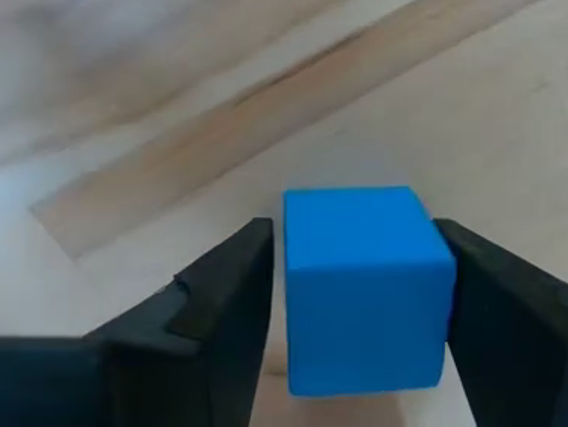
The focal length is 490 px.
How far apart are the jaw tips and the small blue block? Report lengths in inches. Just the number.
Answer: 0.9
